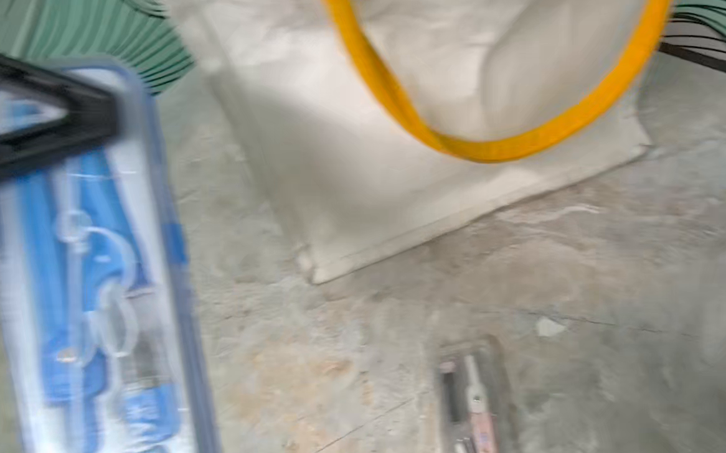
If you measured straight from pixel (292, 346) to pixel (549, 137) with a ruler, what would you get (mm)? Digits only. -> 249
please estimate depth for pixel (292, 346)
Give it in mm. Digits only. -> 349
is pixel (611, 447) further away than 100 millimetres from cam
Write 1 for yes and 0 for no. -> 1
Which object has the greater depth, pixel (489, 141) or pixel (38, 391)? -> pixel (489, 141)
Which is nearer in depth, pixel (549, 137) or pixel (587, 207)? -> pixel (549, 137)
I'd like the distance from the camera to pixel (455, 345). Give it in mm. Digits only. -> 306
